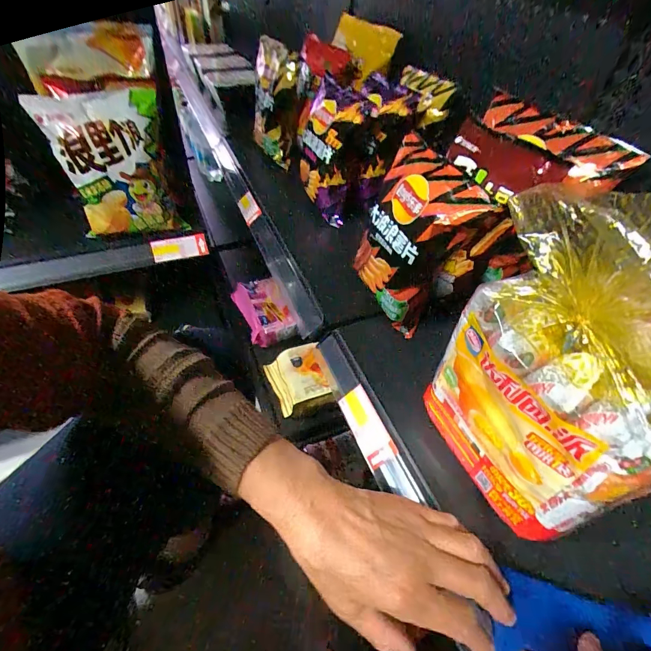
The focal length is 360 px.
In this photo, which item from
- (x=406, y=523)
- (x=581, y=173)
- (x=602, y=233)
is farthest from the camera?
(x=581, y=173)

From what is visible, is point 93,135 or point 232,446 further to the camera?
point 93,135

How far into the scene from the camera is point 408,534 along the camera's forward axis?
0.854ft

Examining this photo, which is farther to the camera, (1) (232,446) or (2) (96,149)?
(2) (96,149)

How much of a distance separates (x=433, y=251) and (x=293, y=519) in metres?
0.316

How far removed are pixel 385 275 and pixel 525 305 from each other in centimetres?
23.0

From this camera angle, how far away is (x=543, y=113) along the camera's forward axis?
1.550ft

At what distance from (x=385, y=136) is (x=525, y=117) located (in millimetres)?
235

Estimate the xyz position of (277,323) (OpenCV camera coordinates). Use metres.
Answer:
(-0.115, -0.004, 0.864)

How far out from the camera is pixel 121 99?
1.700ft

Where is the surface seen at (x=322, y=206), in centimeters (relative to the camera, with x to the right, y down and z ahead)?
(-0.5, -23.5, 70.4)

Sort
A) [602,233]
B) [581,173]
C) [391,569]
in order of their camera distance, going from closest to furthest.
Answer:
[602,233]
[391,569]
[581,173]

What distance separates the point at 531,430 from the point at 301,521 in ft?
0.606

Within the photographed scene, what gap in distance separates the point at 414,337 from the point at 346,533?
12.00 inches

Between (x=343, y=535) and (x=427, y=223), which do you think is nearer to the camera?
(x=343, y=535)

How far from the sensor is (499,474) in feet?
1.070

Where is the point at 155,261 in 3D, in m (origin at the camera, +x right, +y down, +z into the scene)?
(-0.308, -0.116, 0.648)

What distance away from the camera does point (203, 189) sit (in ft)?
4.945

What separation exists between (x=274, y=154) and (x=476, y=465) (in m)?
0.795

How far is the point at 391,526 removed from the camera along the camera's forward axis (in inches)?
10.33

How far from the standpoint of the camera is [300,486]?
0.268 m

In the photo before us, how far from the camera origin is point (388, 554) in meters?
0.246

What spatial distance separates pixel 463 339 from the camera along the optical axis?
0.329 meters
